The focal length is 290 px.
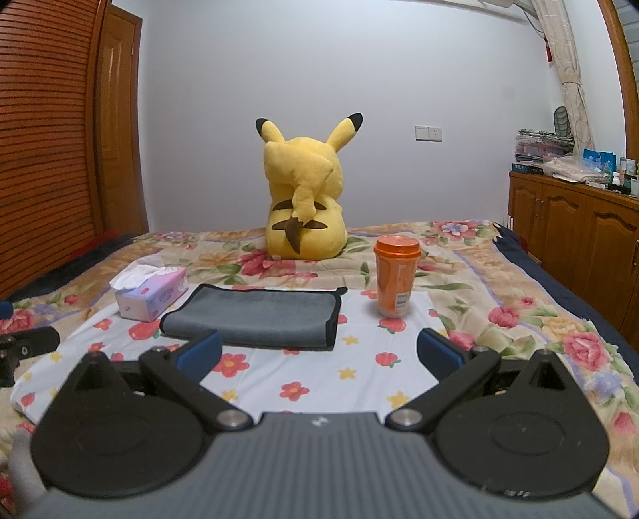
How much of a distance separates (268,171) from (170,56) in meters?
1.634

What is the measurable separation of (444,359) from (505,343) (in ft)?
1.336

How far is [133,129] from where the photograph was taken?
1.595 metres

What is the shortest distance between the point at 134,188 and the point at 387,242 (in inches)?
75.90

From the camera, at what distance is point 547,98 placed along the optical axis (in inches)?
52.96

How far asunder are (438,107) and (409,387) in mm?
1712

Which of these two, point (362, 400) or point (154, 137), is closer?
point (362, 400)

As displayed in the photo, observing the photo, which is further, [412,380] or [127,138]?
[127,138]

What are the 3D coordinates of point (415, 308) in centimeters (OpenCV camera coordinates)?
(17.7, 8.8, 52.8)

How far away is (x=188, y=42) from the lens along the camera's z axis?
4.720 feet

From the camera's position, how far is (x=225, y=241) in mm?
1040

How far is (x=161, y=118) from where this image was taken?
1643mm

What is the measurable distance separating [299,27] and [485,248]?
5.378ft

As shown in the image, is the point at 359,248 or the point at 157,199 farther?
the point at 157,199

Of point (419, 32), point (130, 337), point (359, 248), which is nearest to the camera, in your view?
point (130, 337)

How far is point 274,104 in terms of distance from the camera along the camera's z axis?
5.221 feet

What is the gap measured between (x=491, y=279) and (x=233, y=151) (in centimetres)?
161.4

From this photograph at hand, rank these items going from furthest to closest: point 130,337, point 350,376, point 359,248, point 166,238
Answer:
point 166,238 → point 359,248 → point 130,337 → point 350,376

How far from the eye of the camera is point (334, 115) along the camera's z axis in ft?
5.238

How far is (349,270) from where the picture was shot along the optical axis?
745mm

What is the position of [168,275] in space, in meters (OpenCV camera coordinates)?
(-0.315, 0.029, 0.554)

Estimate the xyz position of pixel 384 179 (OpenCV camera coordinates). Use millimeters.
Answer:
(381, -495, 1707)

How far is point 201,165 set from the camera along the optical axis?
1750mm
